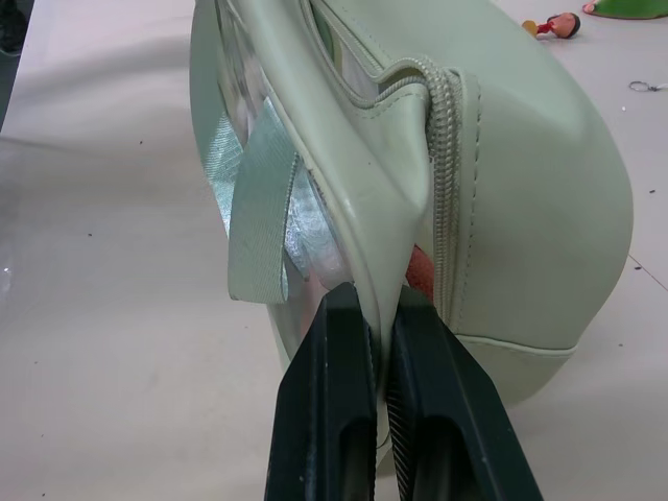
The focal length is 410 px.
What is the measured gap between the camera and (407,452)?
0.07 meters

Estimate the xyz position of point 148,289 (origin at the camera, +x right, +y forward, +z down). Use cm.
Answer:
(-10.2, 23.3, 2.2)

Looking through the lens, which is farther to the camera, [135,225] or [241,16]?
[135,225]

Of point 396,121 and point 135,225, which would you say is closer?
point 396,121

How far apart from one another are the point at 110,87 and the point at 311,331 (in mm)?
418

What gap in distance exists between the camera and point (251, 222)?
4.94 inches

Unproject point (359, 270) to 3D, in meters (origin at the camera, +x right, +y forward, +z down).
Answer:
(0.005, 0.073, 0.004)

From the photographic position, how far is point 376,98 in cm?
9.1

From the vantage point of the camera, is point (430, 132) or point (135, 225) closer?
point (430, 132)

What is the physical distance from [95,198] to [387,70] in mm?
265

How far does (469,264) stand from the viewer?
97mm

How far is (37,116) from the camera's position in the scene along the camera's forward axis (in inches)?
14.30

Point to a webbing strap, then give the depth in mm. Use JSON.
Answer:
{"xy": [256, 218], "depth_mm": 123}

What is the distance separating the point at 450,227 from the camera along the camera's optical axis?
0.296ft

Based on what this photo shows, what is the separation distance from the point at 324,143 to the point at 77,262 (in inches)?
9.18

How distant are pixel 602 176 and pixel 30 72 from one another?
51.7 cm

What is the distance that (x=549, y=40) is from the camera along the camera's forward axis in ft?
1.43

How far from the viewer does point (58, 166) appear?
12.43 inches
